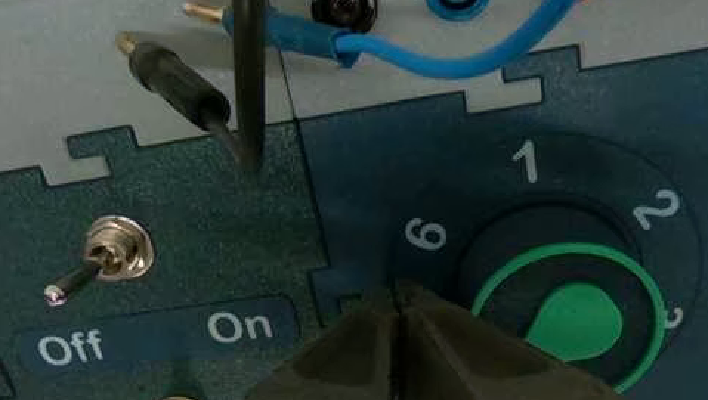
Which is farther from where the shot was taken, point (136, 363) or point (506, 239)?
point (136, 363)

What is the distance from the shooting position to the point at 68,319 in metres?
0.160

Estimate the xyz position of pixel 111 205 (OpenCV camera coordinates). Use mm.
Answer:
(-57, 1, 148)

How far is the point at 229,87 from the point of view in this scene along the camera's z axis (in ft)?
0.445

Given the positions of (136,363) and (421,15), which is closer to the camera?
(421,15)

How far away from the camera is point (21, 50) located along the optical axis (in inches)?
5.33

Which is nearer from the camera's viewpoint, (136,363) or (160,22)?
(160,22)

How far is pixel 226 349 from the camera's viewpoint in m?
0.161

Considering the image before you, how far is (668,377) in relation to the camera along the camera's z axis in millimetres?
157

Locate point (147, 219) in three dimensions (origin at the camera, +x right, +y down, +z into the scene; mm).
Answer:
(-49, 5, 148)

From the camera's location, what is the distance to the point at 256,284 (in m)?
0.153

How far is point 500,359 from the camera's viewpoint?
95mm

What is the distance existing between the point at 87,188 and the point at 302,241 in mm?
51

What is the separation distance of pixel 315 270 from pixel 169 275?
3.6 centimetres

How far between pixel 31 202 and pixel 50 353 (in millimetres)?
43

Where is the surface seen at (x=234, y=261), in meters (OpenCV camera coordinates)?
(-0.029, 0.015, 0.151)

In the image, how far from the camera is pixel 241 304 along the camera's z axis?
0.155 m

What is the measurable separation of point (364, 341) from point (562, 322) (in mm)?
50

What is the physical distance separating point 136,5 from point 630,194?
11.4 centimetres

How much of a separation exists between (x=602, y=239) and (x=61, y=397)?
0.144 metres

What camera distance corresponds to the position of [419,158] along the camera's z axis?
139mm
